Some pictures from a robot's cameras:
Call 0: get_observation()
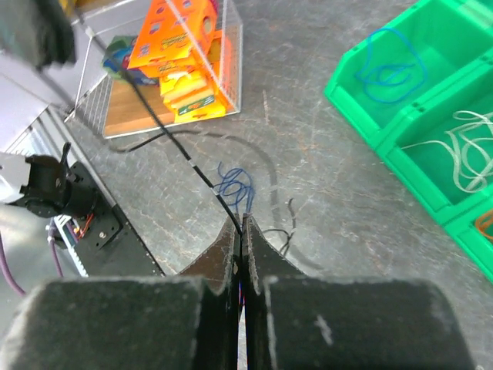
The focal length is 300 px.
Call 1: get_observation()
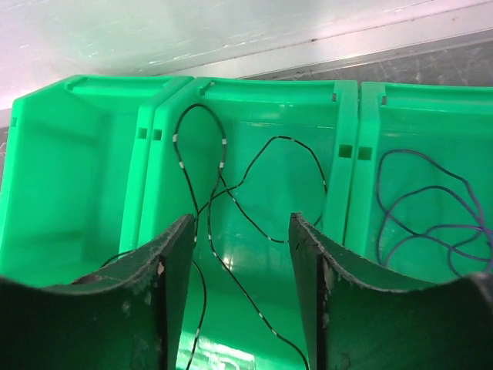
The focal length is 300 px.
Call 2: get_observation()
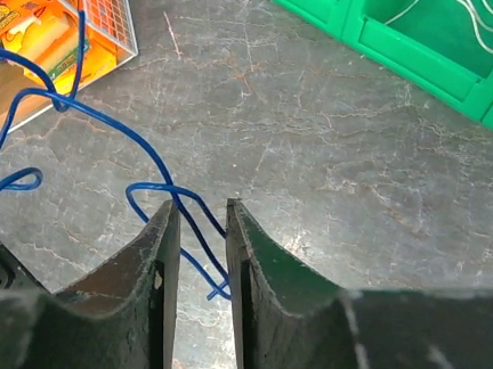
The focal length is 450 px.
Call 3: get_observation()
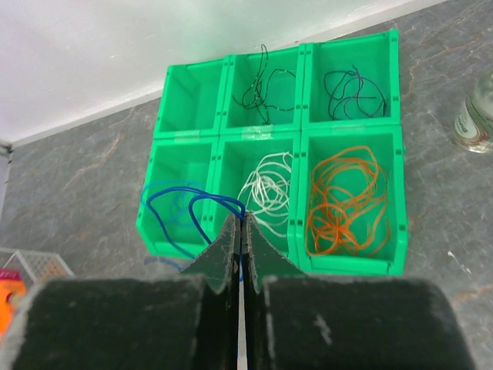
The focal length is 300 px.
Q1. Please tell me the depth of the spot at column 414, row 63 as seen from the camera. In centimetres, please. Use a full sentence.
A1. The distance between the lens and the spot at column 414, row 63 is 45.5 cm.

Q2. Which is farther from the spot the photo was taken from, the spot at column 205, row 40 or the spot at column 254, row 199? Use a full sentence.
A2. When the spot at column 205, row 40 and the spot at column 254, row 199 are compared by camera distance, the farther is the spot at column 205, row 40.

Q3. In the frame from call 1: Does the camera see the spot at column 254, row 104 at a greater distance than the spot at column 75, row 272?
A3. No.

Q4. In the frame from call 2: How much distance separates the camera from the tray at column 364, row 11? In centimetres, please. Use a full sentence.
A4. Relative to the camera, the tray at column 364, row 11 sits at a depth of 33.3 cm.

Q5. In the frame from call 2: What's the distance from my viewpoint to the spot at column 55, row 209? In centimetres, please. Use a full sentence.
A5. The camera is separated from the spot at column 55, row 209 by 49.5 cm.

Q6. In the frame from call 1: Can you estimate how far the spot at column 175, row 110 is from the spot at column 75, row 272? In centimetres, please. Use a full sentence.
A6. The actual distance between the spot at column 75, row 272 and the spot at column 175, row 110 is close to 17.6 cm.

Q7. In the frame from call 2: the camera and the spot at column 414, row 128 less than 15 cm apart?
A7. No.

